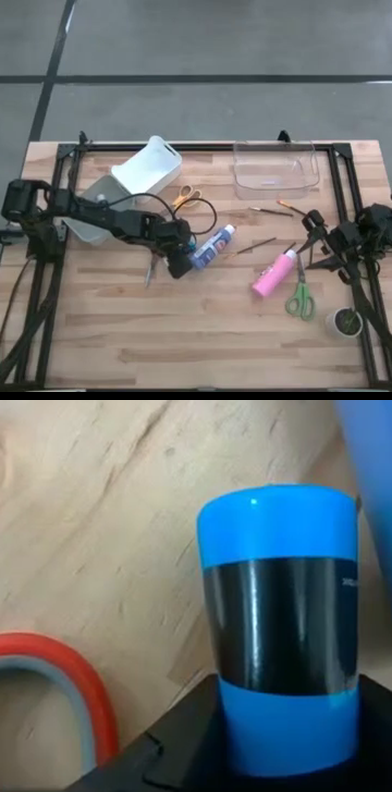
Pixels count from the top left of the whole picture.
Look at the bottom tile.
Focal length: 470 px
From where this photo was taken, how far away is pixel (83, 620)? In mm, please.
The depth is 106 mm.
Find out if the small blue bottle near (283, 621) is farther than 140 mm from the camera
No.
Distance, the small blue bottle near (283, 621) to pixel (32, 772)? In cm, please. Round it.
My estimate is 6 cm.
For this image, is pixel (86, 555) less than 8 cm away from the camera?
No.
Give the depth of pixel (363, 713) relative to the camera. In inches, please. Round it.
3 in from the camera.
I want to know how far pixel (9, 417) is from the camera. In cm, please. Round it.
Roughly 11 cm.
